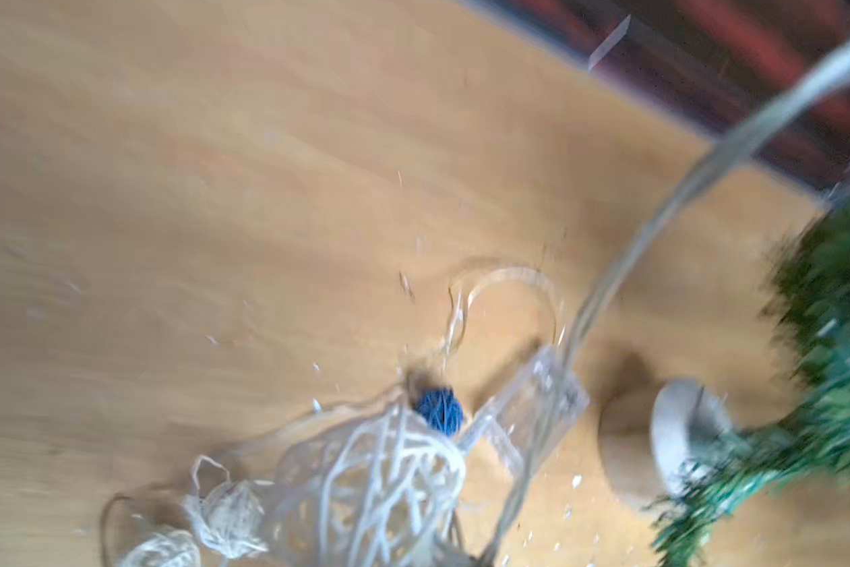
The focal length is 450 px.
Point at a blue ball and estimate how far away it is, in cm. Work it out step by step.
Pixel: (439, 407)
Edge pixels: (425, 391), (460, 425)
Apparent span = sqrt((460 - 425)**2 + (425 - 391)**2) = 49 px
Actual span ~ 3.0 cm
Distance = focal length * actual span / apparent span = 450 * 3.0 / 49 = 27.6 cm
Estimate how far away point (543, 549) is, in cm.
30.1
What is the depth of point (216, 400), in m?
0.231
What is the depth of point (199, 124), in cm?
26.3
